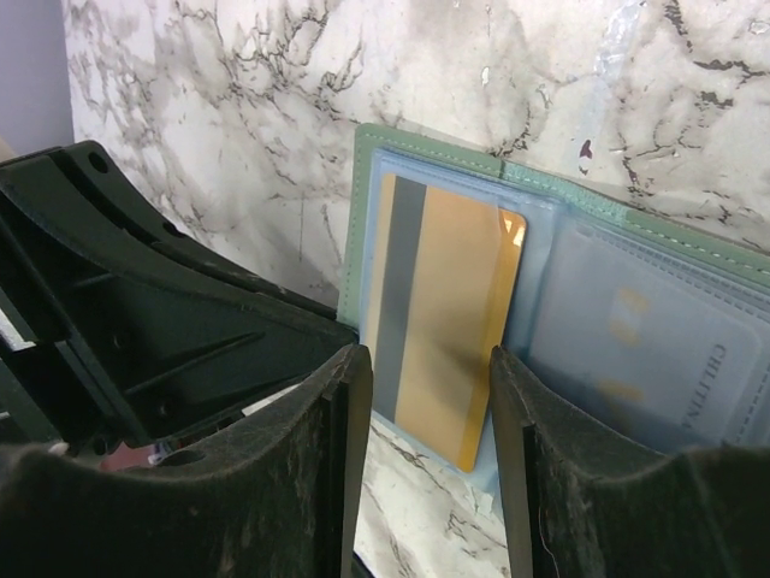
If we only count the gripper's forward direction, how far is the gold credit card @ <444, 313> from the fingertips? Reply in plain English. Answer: Along where the gripper points, the separation between its tips and the gold credit card @ <444, 313> is 1.8 cm.
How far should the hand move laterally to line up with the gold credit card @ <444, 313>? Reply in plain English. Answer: The left/right displacement of the gold credit card @ <444, 313> relative to the tool tip is 0.5 cm to the right.
